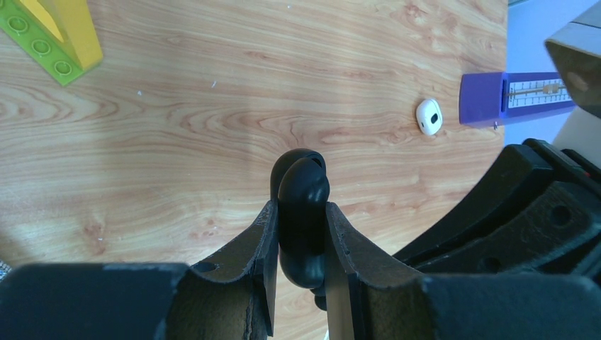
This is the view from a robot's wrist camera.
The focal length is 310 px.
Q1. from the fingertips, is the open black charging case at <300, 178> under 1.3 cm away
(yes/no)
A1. No

